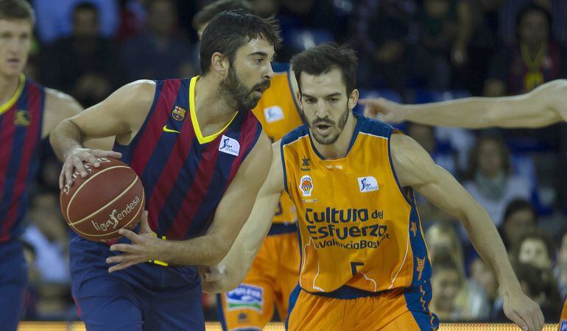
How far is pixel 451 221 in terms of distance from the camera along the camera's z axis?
14183 millimetres

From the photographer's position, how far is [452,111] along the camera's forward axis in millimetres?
9333

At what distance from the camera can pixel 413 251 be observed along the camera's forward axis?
8296 mm

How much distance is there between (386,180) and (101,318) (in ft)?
5.66

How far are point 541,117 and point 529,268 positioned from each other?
248 cm

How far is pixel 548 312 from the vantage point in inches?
428

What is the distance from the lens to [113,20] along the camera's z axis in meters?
17.3

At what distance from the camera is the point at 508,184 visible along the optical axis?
15.2 meters

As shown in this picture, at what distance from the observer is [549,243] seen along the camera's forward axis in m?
12.3

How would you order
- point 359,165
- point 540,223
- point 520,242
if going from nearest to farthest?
1. point 359,165
2. point 520,242
3. point 540,223

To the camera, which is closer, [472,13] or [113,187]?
[113,187]

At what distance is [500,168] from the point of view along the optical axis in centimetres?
1521

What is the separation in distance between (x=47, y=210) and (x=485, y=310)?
451cm

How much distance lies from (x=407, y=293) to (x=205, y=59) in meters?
1.60

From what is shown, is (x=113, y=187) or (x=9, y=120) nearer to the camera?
(x=113, y=187)

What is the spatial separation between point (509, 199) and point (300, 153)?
22.8 ft

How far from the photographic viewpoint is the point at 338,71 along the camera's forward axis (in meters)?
8.34

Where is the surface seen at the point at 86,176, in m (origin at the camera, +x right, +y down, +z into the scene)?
(-0.85, 0.05, 6.94)

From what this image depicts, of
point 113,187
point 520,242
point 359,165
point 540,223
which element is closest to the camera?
point 113,187

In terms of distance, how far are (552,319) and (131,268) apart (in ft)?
13.4

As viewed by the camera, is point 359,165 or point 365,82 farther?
point 365,82

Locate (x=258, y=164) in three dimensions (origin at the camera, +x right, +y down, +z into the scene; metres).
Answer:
(-0.12, -0.01, 7.85)

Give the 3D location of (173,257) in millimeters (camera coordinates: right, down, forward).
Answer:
(-492, 413, 7205)
